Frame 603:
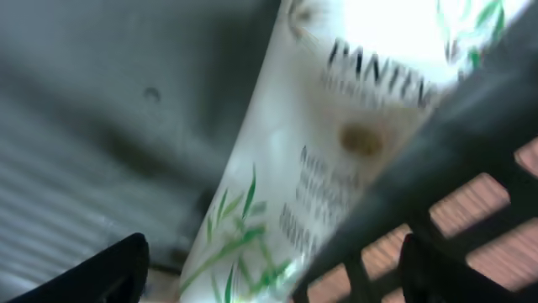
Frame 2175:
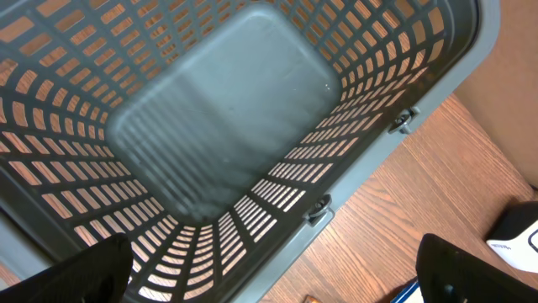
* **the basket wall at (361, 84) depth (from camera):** 42.1cm
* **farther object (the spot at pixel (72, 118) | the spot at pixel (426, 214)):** the spot at pixel (426, 214)
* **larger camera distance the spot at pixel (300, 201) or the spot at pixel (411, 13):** the spot at pixel (411, 13)
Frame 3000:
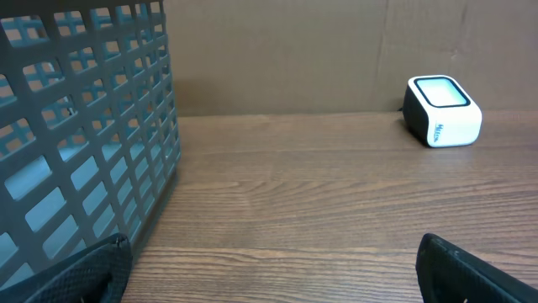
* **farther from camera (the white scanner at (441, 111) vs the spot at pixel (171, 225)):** the white scanner at (441, 111)
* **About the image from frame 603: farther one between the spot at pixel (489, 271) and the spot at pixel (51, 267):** the spot at pixel (489, 271)
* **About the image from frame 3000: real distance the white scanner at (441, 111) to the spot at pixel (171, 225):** 43.6cm
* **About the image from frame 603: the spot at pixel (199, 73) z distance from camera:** 10.6cm
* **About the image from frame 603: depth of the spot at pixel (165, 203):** 14.1cm
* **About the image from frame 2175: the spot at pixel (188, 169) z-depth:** 43.6cm
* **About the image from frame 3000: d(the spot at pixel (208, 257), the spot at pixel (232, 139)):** 26.4cm
